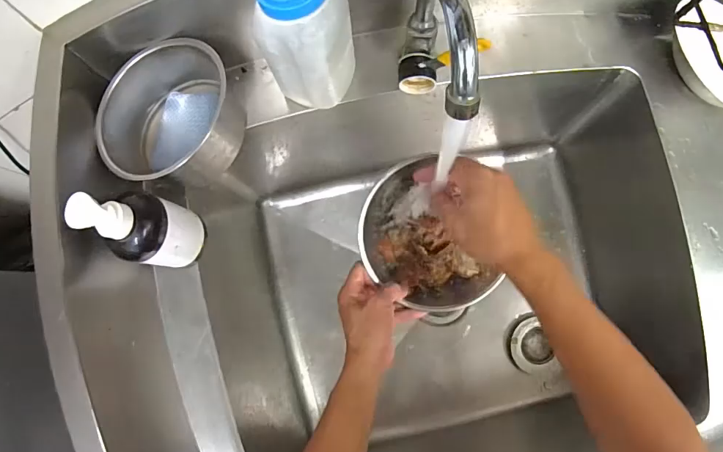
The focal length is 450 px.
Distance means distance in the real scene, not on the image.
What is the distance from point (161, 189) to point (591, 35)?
580 millimetres

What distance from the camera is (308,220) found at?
859 mm

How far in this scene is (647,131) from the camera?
526mm

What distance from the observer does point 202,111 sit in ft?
1.59

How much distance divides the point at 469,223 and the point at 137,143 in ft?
1.33

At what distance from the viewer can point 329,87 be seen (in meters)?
0.48

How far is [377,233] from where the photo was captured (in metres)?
0.57

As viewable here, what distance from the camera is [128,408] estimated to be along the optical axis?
37.4 centimetres

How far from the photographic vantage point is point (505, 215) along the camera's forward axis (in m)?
0.38

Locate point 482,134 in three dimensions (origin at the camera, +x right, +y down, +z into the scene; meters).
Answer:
(0.223, -0.178, 0.827)

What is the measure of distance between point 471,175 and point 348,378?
24.5cm

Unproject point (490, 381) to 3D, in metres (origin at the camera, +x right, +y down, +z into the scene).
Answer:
(0.240, 0.290, 0.788)

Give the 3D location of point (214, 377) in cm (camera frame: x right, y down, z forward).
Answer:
(-17.4, 16.6, 48.0)

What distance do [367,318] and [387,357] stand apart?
0.05m

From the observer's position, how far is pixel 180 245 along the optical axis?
0.45m

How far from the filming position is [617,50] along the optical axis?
0.52 m
